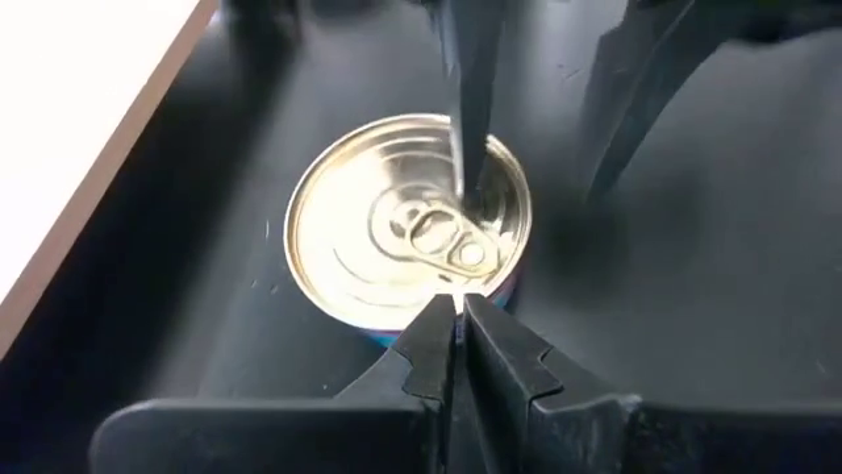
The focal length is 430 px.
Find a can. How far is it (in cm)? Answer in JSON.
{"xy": [384, 244], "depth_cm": 13.3}
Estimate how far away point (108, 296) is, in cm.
20.4
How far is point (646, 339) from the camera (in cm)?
15.7
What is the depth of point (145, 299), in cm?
20.0
